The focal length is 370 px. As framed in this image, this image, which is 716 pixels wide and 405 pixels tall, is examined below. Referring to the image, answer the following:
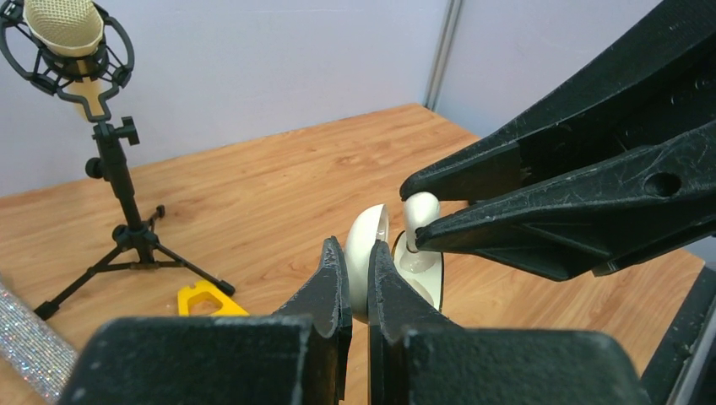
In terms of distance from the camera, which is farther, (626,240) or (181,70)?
(181,70)

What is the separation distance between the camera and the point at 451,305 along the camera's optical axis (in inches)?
18.73

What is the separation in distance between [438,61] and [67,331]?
92.0 cm

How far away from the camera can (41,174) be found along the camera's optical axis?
53.1 cm

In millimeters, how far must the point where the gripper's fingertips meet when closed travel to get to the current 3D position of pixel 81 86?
341

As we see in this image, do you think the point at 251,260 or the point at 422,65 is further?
the point at 422,65

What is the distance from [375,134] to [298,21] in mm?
280

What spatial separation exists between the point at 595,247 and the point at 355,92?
760mm

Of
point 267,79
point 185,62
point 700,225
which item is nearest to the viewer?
point 700,225

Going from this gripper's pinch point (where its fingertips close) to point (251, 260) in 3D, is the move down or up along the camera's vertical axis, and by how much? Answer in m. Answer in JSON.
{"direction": "down", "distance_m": 0.055}

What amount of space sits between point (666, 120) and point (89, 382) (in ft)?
0.573

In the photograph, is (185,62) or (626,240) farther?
(185,62)

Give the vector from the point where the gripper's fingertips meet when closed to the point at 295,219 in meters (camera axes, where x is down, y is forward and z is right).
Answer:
(0.004, 0.414, -0.106)

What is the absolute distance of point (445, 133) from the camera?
0.873 meters

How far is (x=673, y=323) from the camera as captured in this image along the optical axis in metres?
0.510

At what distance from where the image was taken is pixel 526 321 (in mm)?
471

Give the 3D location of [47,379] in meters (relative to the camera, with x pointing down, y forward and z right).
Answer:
(0.148, 0.309, -0.271)

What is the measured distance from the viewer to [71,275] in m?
0.431

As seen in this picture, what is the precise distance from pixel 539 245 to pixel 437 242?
0.053m

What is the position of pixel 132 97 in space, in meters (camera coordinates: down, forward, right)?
(-0.167, 0.555, -0.355)

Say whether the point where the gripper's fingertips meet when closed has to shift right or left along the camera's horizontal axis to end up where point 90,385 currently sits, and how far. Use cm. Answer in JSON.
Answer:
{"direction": "left", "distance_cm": 2.2}

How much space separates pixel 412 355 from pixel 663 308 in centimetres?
66.3

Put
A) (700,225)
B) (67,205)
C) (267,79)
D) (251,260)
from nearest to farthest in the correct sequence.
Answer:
(700,225)
(251,260)
(67,205)
(267,79)

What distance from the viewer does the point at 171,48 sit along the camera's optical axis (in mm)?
553

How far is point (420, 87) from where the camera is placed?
3.223ft

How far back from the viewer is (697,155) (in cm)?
10.9

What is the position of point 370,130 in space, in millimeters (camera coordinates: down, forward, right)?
(-173, 835, 13)
